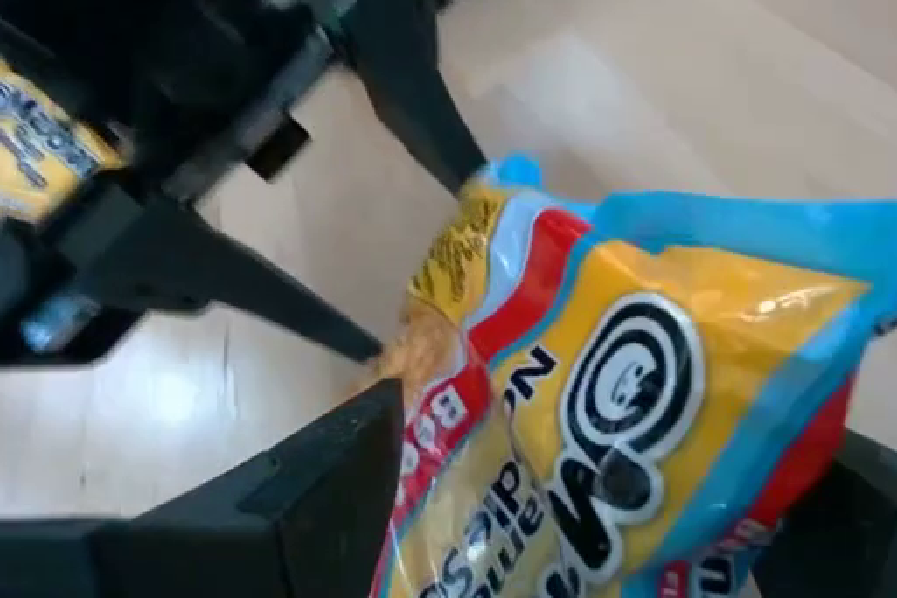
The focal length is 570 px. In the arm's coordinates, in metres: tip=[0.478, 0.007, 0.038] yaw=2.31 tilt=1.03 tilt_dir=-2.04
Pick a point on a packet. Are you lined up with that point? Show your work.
Packet: pixel (637, 403)
Going straight down, the gripper lands at: (548, 411)
Offset right in the picture ≈ 0.023 m
Offset up in the picture ≈ -0.012 m
Picture right, in the arm's axes = (cos(yaw), sin(yaw)) = (cos(2.31), sin(2.31)) = (-0.674, 0.739)
Picture up, in the arm's axes = (-sin(yaw), cos(yaw)) = (-0.739, -0.674)
Move = offset right × picture right + offset up × picture up = 0.023 × (-0.674, 0.739) + (-0.012) × (-0.739, -0.674) = (-0.007, 0.025) m
Goal = tip + move = (0.478, 0.007) + (-0.007, 0.025) = (0.471, 0.032) m
Length of the move = √((-0.007)² + 0.025²) = 0.026 m
Lined up (within 0.02 m)? 0.026 ≥ 0.02, so no
